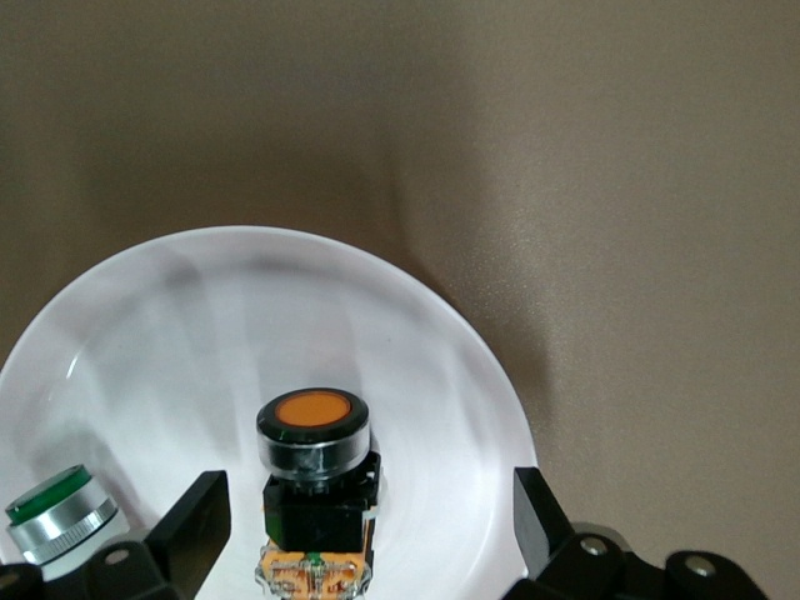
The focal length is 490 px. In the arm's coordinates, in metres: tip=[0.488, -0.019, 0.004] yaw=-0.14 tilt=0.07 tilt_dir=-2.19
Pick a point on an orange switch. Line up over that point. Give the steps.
Orange switch: pixel (314, 483)
Where the gripper would land: (371, 478)
Gap right in the picture ≈ -0.015 m
Gap up in the picture ≈ 0.009 m
Picture right, in the arm's axes = (cos(yaw), sin(yaw)) = (cos(-0.14), sin(-0.14)) = (0.990, -0.140)
Picture up, in the arm's axes = (-sin(yaw), cos(yaw)) = (0.140, 0.990)
Move = gap right × picture right + gap up × picture up = -0.015 × (0.990, -0.140) + 0.009 × (0.140, 0.990) = (-0.014, 0.011) m
Target = tip + move = (0.488, -0.019) + (-0.014, 0.011) = (0.474, -0.008) m
Distance to move = √((-0.014)² + 0.011²) = 0.018 m
Lined up to begin with (within 0.02 m)? 0.018 < 0.02, so yes
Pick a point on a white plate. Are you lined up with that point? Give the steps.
White plate: pixel (413, 351)
Where the gripper would land: (371, 478)
Gap right in the picture ≈ 0.014 m
Gap up in the picture ≈ 0.041 m
Picture right, in the arm's axes = (cos(yaw), sin(yaw)) = (cos(-0.14), sin(-0.14)) = (0.990, -0.140)
Picture up, in the arm's axes = (-sin(yaw), cos(yaw)) = (0.140, 0.990)
Move = gap right × picture right + gap up × picture up = 0.014 × (0.990, -0.140) + 0.041 × (0.140, 0.990) = (0.020, 0.039) m
Target = tip + move = (0.488, -0.019) + (0.020, 0.039) = (0.508, 0.020) m
Distance to move = √(0.020² + 0.039²) = 0.044 m
Lined up (within 0.02 m)? 0.044 ≥ 0.02, so no
